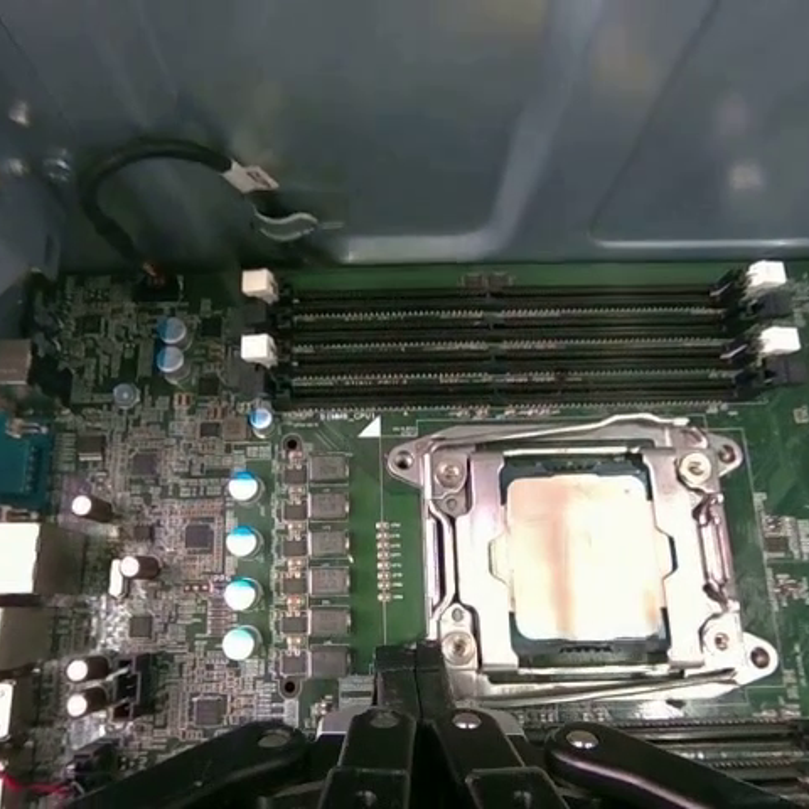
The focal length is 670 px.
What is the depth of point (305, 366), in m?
0.20
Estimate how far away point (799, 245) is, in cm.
20.6
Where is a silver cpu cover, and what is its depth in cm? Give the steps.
Position in the image: (580, 555)
Endpoints: (427, 572), (728, 552)
Size in the image = sqrt((728 - 427)^2 + (572 - 552)^2) = 302 px
Physical size ≈ 8.2 cm
Depth = focal length * physical size / size in the image = 670 * 8.2 / 302 = 18.2 cm
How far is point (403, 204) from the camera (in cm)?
18.7
